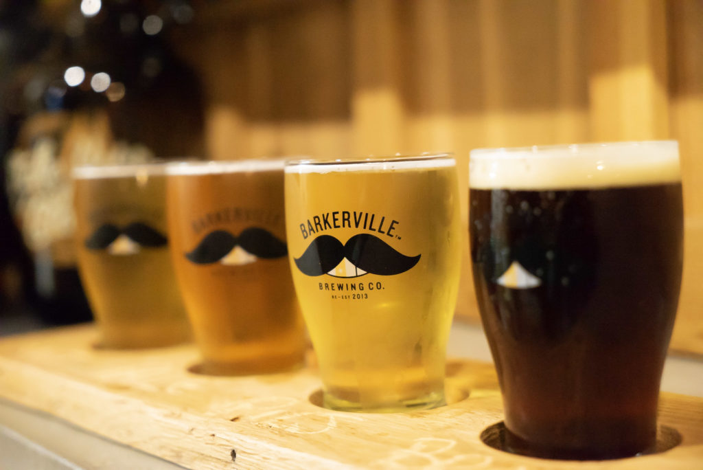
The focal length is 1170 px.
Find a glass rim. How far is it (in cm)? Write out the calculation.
Position in the image: (567, 148)
Edge pixels: (470, 153), (677, 142)
Size in pixels = √((677 - 470)² + (153 - 142)²) = 207 px
Physical size ≈ 6.4 cm
Distance = focal length · physical size / size in pixels = 1170 · 6.4 / 207 = 36.2 cm
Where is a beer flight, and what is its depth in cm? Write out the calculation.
Position in the image: (406, 275)
Edge pixels: (77, 242), (676, 301)
Size in pixels = √((676 - 77)² + (301 - 242)²) = 602 px
Physical size ≈ 21.4 cm
Distance = focal length · physical size / size in pixels = 1170 · 21.4 / 602 = 41.6 cm
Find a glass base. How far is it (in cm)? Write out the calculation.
Position in the image: (577, 450)
Edge pixels: (504, 449), (651, 450)
Size in pixels = √((651 - 504)² + (450 - 449)²) = 147 px
Physical size ≈ 4.6 cm
Distance = focal length · physical size / size in pixels = 1170 · 4.6 / 147 = 36.6 cm
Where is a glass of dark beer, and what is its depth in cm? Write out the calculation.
Position in the image: (579, 291)
Edge pixels: (576, 147), (581, 457)
Size in pixels = √((581 - 576)² + (457 - 147)²) = 310 px
Physical size ≈ 9.5 cm
Distance = focal length · physical size / size in pixels = 1170 · 9.5 / 310 = 35.9 cm
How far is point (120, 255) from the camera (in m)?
0.564
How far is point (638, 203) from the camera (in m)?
0.351
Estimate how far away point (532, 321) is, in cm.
36.2
